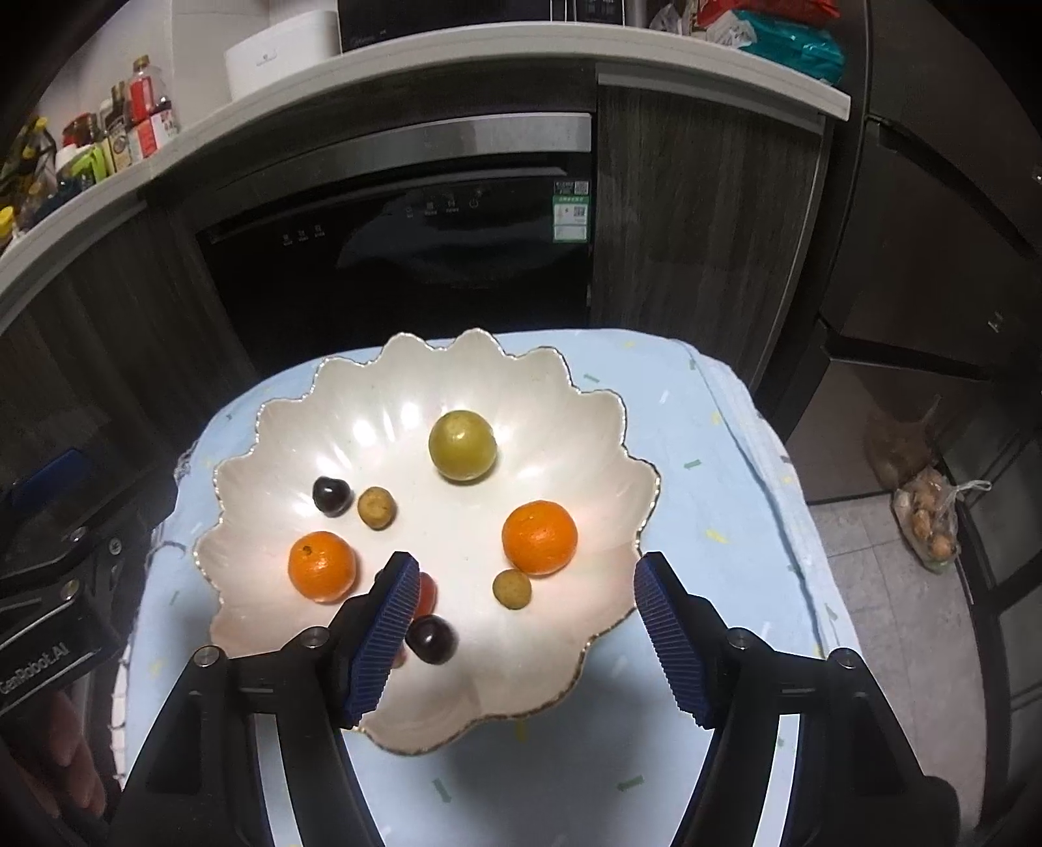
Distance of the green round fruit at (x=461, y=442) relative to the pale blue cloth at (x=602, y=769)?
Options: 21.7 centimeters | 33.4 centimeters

21.7 centimeters

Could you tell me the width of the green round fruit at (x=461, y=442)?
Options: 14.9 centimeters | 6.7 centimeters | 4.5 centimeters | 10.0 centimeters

4.5 centimeters

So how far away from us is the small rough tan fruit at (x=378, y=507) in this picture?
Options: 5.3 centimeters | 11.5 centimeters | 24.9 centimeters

24.9 centimeters

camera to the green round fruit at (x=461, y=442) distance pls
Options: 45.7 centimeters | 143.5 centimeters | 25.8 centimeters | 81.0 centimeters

25.8 centimeters

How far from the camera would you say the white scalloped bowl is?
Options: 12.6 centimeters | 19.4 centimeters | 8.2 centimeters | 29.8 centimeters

29.8 centimeters

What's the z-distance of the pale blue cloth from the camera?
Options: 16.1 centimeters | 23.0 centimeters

16.1 centimeters

